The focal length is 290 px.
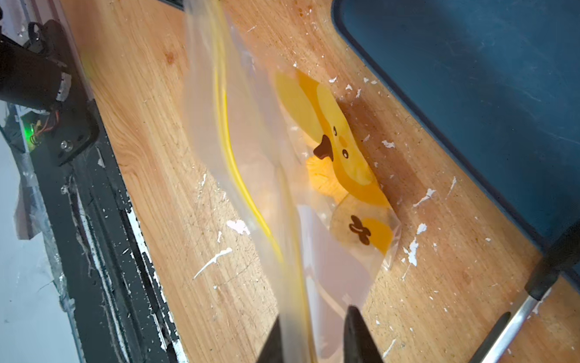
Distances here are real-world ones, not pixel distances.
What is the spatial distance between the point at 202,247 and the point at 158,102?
0.551 feet

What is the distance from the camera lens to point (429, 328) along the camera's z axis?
23.0 centimetres

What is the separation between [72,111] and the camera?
15.68 inches

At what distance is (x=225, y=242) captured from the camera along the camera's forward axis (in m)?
0.306

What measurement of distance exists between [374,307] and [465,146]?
0.146m

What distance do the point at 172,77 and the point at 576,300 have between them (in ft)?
1.389

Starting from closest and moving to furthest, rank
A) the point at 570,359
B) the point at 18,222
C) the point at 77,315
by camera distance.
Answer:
the point at 570,359
the point at 77,315
the point at 18,222

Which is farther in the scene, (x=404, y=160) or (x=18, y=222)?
(x=18, y=222)

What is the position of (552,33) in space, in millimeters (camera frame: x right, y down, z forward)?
(210, -110, 205)

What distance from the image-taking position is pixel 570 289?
19.7 centimetres

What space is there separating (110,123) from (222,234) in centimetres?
20.6

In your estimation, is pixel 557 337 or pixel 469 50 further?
pixel 469 50

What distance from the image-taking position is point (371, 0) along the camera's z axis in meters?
0.266

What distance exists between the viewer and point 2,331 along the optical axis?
41.1 cm

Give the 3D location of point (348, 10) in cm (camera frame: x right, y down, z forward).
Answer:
(5.8, -15.9, 27.5)

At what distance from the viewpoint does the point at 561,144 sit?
20.0 centimetres

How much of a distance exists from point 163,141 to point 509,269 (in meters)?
0.355

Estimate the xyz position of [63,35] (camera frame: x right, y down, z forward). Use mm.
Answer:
(-315, -193, 429)

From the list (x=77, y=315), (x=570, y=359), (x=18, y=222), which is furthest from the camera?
(x=18, y=222)

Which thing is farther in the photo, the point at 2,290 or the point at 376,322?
the point at 2,290

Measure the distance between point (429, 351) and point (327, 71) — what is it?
24.2 cm

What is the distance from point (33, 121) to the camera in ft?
1.417

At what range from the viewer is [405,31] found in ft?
0.824
